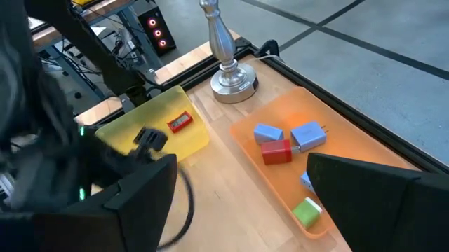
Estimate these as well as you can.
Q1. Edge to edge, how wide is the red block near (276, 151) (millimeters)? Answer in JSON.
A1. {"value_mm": 55}

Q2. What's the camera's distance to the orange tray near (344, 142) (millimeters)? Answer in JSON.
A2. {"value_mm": 442}

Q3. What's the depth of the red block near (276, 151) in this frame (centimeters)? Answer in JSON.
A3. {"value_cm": 43.4}

